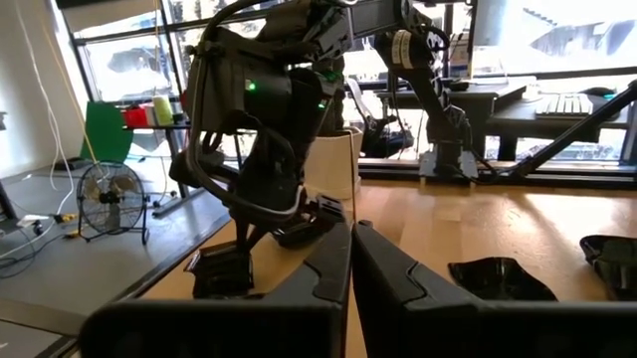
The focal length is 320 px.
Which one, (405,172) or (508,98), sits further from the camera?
(508,98)

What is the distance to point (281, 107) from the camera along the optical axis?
291 millimetres

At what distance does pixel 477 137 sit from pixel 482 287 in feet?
2.83

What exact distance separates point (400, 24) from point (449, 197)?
0.38m

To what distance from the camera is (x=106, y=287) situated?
6.176 ft

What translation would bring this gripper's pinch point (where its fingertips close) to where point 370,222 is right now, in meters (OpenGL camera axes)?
(0.081, -0.055, -0.486)

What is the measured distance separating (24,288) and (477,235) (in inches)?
100.45

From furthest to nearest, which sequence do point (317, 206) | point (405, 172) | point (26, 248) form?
point (26, 248), point (405, 172), point (317, 206)

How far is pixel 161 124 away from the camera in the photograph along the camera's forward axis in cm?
241.5

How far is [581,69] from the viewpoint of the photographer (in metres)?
2.67

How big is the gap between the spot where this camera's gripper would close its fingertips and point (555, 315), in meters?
0.08

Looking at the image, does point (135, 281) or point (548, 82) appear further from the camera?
point (548, 82)

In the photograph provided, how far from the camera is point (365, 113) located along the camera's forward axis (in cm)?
285.7

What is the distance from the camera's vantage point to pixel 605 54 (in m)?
2.60

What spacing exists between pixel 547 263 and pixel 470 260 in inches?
3.98

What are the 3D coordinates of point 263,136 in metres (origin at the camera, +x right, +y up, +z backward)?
(-0.051, 0.040, -0.285)

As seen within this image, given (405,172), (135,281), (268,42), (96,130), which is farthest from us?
(96,130)

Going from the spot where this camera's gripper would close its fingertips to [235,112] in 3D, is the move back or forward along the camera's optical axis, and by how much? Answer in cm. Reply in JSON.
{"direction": "forward", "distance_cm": 14.2}

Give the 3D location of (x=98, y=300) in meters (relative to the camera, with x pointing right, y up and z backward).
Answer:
(-1.242, -0.661, -1.770)

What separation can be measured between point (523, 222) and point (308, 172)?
0.42 meters

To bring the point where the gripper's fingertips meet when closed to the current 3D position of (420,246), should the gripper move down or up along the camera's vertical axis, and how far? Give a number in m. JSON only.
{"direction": "down", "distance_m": 0.082}

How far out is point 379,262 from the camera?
74mm

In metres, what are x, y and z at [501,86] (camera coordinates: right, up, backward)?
(0.694, 0.371, -1.234)

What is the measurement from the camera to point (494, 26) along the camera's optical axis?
1.23 metres

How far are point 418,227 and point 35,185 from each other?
4.78 meters

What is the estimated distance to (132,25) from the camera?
3.63 m

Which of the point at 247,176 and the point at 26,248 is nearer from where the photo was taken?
the point at 247,176
